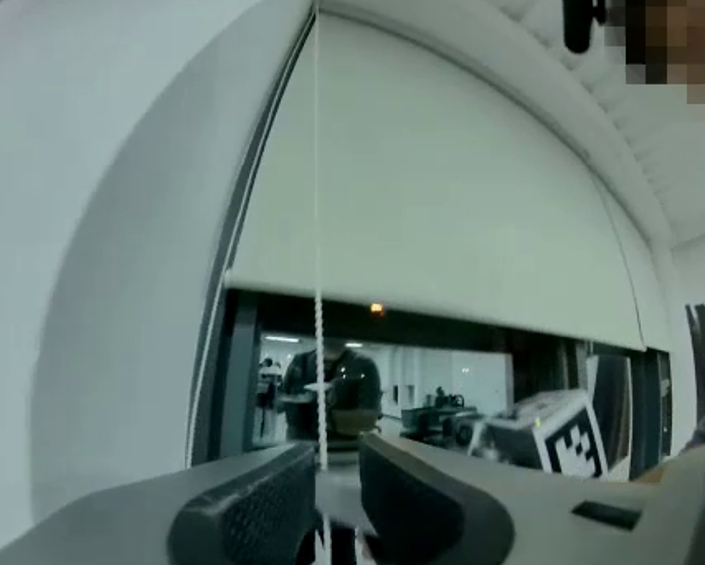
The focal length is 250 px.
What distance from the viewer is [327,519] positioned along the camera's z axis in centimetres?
10.2

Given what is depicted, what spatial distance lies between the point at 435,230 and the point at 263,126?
0.358 metres

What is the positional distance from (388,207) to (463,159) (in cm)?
29.7

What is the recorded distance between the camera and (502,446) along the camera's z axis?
0.129 metres

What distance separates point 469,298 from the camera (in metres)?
0.399

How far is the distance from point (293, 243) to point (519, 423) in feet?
1.013

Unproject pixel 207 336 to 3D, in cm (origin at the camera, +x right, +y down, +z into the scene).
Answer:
(-18.3, 6.4, 27.7)

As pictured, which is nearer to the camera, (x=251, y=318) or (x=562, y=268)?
(x=251, y=318)

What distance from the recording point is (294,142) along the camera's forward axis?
15.76 inches

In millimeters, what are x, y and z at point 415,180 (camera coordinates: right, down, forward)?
(118, -191, 457)

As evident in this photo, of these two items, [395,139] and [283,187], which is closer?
[283,187]

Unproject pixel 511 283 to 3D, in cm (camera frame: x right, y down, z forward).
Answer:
(30.9, -0.5, 45.2)

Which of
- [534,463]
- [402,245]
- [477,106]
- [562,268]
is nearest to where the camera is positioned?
[534,463]

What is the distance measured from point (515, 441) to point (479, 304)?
0.311 meters

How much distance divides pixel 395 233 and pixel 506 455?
0.327 m

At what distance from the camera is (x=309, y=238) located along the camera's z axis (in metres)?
0.341

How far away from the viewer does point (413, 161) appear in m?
0.479

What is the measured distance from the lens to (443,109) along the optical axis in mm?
625

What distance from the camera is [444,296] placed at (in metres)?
0.381

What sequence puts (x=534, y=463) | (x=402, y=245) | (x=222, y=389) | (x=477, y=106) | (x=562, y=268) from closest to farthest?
(x=534, y=463) → (x=222, y=389) → (x=402, y=245) → (x=562, y=268) → (x=477, y=106)

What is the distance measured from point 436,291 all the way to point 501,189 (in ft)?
1.272

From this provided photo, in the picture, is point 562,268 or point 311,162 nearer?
point 311,162

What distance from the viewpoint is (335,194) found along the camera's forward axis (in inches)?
15.12
